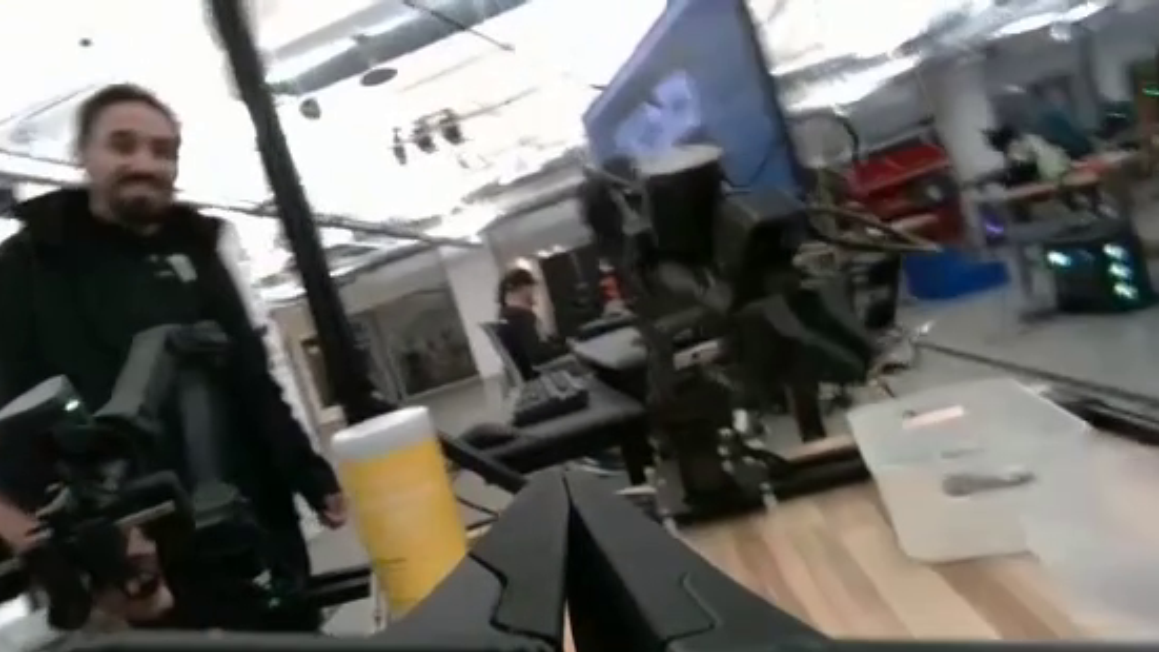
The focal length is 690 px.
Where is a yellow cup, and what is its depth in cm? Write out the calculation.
Pixel: (398, 505)
Endpoints: (358, 527), (454, 494)
Apparent size = sqrt((454 - 358)**2 + (527 - 494)**2) = 102 px
Physical size ~ 10.2 cm
Distance = focal length * physical size / apparent size = 690 * 10.2 / 102 = 69.0 cm
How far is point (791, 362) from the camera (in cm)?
43.2
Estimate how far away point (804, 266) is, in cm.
45.6
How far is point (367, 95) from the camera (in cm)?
490.3
